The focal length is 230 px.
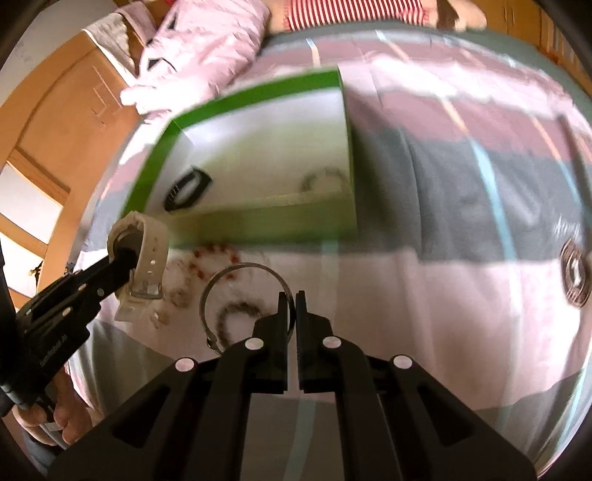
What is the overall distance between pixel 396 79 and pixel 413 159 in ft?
0.693

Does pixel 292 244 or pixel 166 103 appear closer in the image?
pixel 292 244

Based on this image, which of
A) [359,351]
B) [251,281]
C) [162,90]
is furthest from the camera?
[162,90]

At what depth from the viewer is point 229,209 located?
0.557ft

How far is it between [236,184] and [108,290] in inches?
7.94

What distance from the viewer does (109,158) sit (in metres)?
0.466

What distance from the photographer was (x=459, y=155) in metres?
0.198

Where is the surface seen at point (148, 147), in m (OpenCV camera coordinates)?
(-0.356, -0.230, 0.443)

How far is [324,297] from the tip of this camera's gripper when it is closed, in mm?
66

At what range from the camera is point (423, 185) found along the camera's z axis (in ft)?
0.636

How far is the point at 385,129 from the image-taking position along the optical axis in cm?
23.1

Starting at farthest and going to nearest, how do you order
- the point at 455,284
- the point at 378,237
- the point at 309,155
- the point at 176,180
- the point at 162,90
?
the point at 162,90
the point at 176,180
the point at 309,155
the point at 378,237
the point at 455,284

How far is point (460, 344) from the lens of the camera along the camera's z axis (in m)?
0.134

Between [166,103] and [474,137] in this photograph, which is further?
[166,103]

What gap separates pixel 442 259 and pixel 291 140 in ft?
0.749

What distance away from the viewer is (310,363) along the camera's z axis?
72mm

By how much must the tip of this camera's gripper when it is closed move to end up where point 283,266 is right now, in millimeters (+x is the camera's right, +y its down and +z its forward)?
(-9, -13, 83)

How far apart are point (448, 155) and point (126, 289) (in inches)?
12.96

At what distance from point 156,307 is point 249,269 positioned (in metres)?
0.140

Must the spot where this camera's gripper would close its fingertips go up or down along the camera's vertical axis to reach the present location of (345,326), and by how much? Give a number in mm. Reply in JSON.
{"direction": "down", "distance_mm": 33}

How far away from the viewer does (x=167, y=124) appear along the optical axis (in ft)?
0.955

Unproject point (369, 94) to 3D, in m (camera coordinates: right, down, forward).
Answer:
(0.118, -0.227, 0.285)

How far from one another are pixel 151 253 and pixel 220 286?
112 mm

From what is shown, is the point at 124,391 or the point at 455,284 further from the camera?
the point at 124,391

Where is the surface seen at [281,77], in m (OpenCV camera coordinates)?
(-0.014, -0.210, 0.239)

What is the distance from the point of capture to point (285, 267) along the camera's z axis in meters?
0.212

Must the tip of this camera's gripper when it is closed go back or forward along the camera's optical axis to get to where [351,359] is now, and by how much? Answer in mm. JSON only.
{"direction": "back", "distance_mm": 60}
